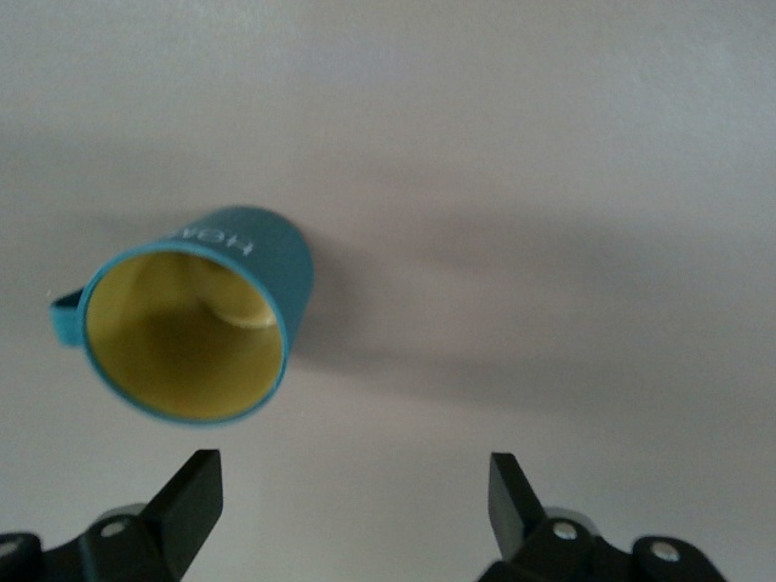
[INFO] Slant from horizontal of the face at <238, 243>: 85°
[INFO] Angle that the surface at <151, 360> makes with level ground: 78°
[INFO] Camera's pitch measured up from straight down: 20°
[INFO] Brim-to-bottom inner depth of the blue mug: 85 millimeters
